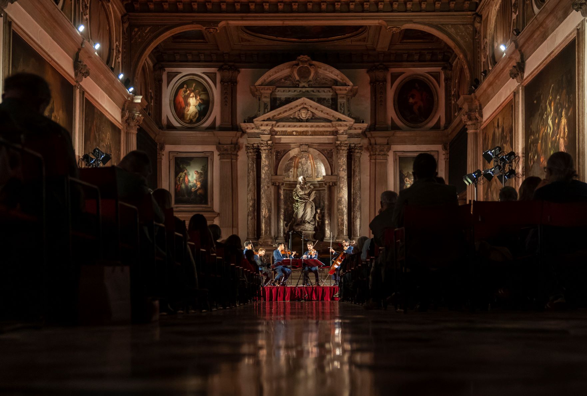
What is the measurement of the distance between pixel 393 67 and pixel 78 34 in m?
11.7

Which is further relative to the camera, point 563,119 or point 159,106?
point 159,106

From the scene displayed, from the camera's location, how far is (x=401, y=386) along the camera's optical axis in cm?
124

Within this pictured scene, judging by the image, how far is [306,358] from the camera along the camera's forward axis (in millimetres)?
1752

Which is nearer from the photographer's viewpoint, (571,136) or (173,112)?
(571,136)

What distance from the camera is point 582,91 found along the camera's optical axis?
32.4 feet

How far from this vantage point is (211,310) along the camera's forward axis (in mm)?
6477

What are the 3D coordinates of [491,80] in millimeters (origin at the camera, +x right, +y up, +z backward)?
(4321, 2559, -15352)

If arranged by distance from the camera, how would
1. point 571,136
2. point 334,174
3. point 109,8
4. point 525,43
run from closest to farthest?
point 571,136
point 525,43
point 109,8
point 334,174

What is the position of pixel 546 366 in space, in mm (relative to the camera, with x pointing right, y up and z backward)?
(554, -370, -1540)

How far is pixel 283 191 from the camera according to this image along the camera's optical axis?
2211cm

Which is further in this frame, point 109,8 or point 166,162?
point 166,162

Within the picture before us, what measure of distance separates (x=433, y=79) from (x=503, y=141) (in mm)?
7606

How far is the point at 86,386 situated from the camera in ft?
4.03

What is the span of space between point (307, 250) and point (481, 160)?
6662 millimetres

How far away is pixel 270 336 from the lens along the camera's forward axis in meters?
2.57

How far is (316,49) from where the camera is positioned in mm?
22156

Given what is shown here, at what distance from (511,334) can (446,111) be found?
19.8m

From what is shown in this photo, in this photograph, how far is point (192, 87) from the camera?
72.4 feet

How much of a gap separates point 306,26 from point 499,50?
7.31m

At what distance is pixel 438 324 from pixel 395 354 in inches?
62.4

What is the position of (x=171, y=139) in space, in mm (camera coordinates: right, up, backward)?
(-3799, 1835, -21891)

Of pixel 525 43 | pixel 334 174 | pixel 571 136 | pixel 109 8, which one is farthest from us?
pixel 334 174
